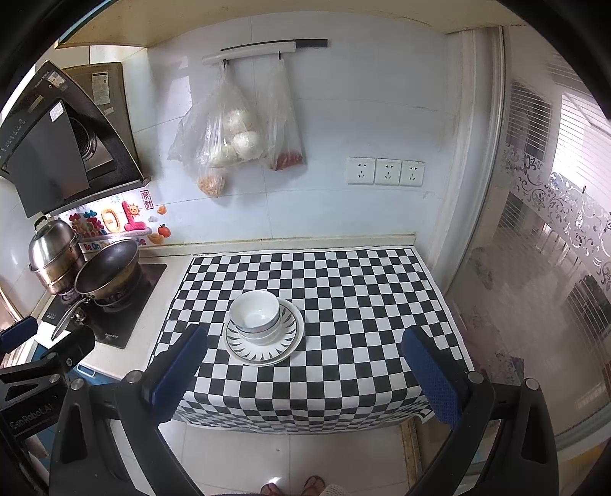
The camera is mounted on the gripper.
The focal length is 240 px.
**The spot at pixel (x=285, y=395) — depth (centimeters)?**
46.8 cm

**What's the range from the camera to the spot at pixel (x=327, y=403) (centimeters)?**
45.5 cm

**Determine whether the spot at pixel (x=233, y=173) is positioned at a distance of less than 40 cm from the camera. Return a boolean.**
False

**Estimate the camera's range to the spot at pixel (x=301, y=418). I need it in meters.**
0.501 m

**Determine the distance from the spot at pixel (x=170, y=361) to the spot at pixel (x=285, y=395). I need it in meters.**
0.475 m

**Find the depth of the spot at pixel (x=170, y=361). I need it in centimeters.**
7.7 cm

